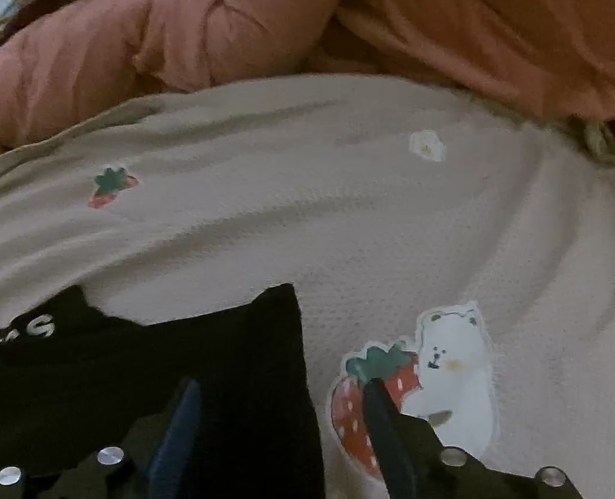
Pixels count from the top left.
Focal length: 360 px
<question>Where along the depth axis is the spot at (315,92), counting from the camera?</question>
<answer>about 34.4 centimeters</answer>
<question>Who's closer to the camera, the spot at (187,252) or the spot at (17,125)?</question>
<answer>the spot at (187,252)</answer>
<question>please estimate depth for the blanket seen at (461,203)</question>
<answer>about 24.1 centimeters</answer>
